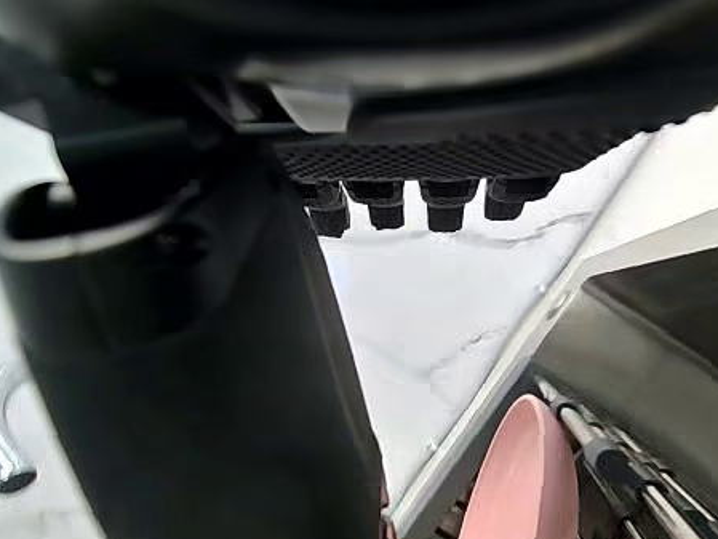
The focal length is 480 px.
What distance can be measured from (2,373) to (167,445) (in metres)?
0.393

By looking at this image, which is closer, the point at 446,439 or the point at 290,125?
the point at 290,125

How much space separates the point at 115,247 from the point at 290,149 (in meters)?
0.028

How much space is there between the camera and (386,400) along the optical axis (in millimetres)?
525

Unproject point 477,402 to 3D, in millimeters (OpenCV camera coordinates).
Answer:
(122, 139, 487)

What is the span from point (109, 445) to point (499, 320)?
0.483m

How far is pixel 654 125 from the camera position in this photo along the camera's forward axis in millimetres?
59

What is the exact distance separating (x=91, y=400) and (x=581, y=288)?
347mm

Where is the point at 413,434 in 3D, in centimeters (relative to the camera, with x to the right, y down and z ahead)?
(5.8, 18.1, 51.6)

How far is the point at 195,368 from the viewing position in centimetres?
5.3

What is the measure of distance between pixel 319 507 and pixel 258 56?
2.11 inches

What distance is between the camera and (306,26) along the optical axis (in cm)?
4.7

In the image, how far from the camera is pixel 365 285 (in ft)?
1.766

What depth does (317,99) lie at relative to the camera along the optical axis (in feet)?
0.184

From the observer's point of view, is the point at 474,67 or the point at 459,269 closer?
the point at 474,67

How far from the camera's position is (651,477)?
0.500ft

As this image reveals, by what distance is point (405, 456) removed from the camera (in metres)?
0.516

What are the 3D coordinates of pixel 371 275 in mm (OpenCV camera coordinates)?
(13, 8, 537)

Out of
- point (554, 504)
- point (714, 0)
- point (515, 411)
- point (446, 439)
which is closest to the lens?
point (714, 0)

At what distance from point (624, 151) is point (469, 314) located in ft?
0.760

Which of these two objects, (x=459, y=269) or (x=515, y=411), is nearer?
(x=515, y=411)

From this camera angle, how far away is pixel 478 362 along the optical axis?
0.504 meters

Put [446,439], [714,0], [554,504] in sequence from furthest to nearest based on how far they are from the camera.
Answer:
[446,439]
[554,504]
[714,0]
